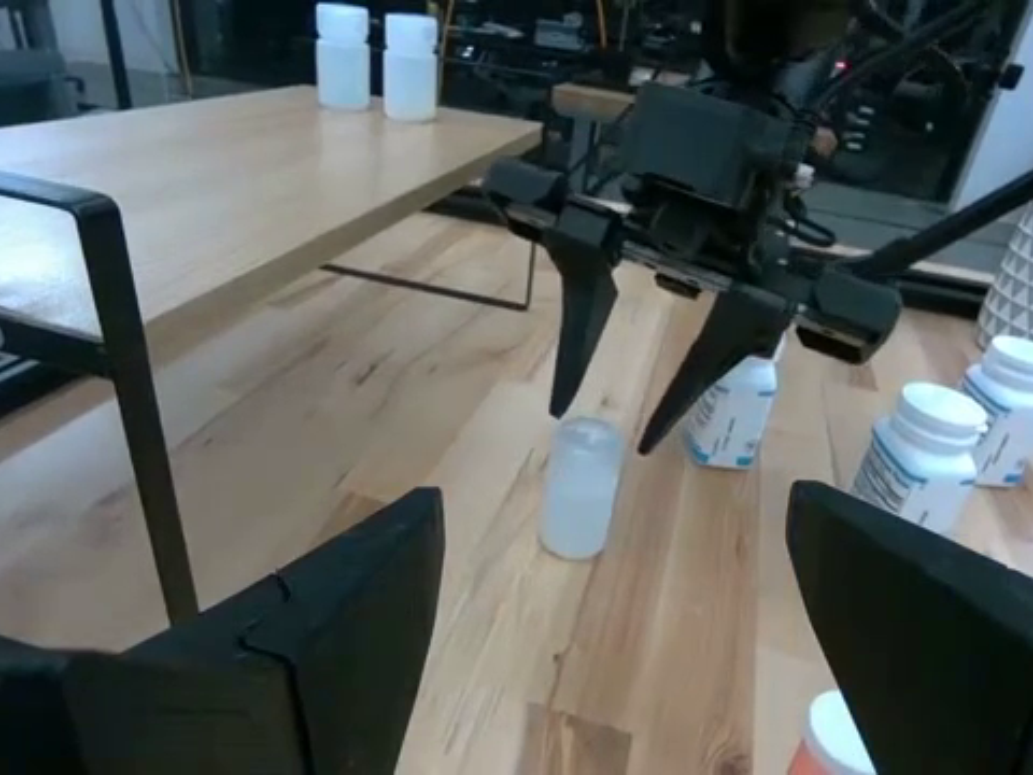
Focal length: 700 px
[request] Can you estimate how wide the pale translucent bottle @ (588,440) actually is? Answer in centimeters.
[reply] Approximately 3.1 centimeters.
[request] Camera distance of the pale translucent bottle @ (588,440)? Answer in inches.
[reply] Approximately 12.1 inches.
